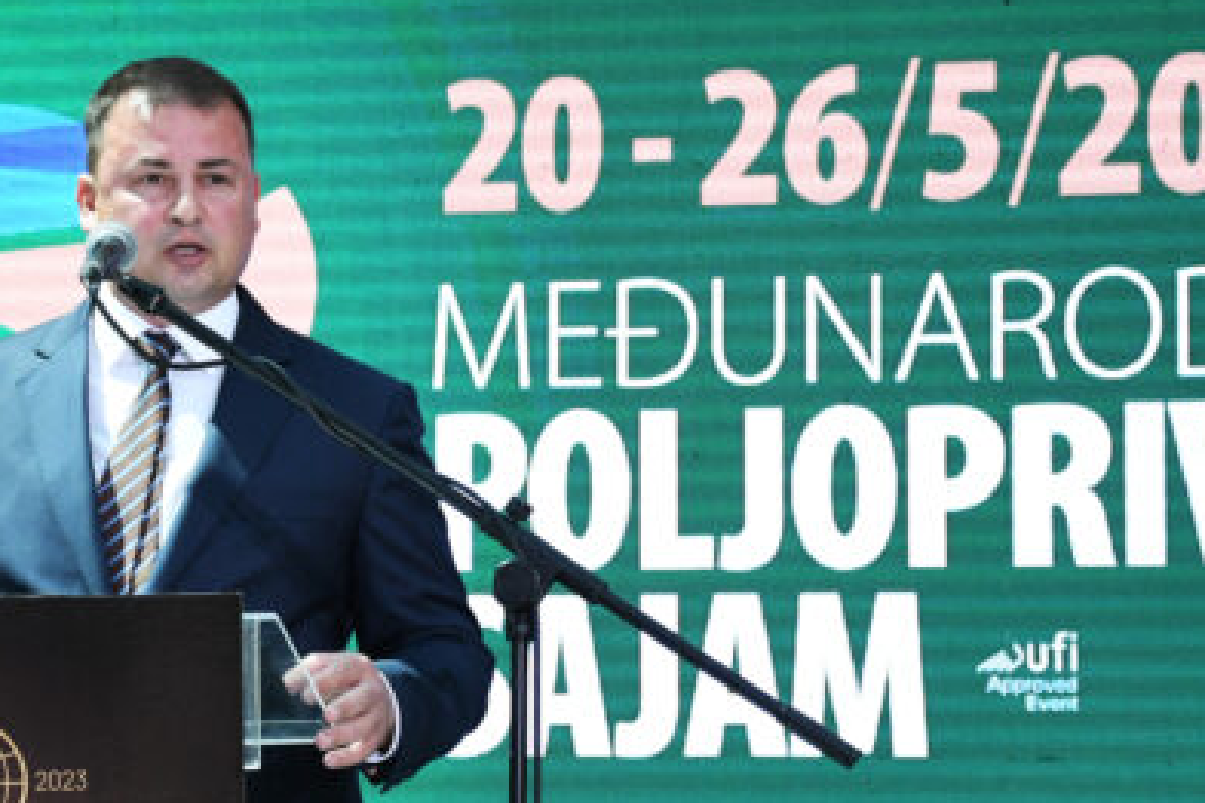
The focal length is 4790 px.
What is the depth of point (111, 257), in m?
4.520
